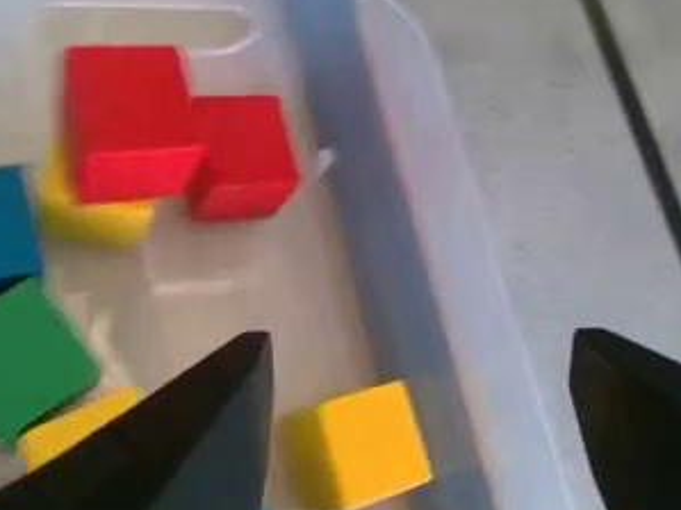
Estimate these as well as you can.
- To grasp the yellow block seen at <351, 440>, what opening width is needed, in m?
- Around 0.039 m across.
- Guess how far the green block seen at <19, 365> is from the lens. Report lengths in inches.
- That's 6.9 in.
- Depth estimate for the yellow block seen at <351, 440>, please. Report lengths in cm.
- The yellow block seen at <351, 440> sits about 20.5 cm away.
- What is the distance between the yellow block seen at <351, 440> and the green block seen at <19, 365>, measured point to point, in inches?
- ~3.5 in
